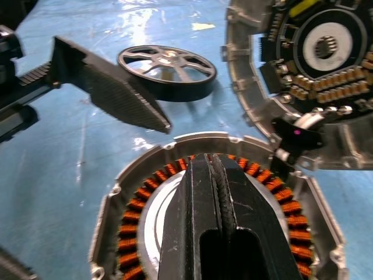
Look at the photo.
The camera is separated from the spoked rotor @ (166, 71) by 183 mm.
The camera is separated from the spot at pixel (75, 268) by 107 mm.
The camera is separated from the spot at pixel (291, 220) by 92 mm.
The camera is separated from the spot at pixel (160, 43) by 287 mm.
